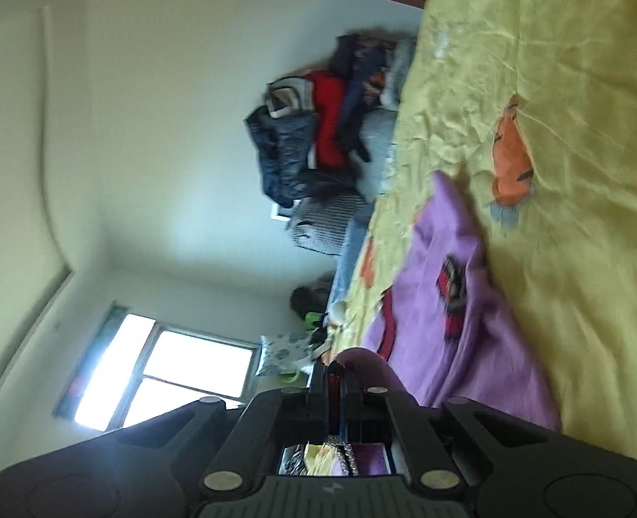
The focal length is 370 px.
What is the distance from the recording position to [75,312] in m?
2.830

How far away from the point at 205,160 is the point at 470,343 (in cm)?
275.9

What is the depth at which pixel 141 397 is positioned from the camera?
244.5 centimetres

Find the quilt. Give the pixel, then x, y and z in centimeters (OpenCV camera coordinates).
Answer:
(609, 152), at (10.9, -4.3, 10.4)

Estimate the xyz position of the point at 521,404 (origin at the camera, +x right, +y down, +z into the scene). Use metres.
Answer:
(0.089, 0.063, 0.136)

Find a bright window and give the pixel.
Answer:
(164, 370)

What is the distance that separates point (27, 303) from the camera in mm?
2235

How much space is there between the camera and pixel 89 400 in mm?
2295

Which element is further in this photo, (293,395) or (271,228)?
(271,228)

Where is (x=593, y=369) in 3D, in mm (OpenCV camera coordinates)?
(96, 37, 98)

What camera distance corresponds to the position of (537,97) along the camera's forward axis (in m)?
0.162

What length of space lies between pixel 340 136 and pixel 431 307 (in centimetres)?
187.0

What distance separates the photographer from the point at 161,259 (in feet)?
10.653

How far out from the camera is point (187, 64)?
2.221 metres

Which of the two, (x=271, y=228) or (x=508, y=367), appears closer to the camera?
(x=508, y=367)

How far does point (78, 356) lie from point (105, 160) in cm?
165.0

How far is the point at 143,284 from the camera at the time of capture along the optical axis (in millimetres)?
3268

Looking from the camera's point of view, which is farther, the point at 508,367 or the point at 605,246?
the point at 508,367

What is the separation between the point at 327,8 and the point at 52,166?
2.246m
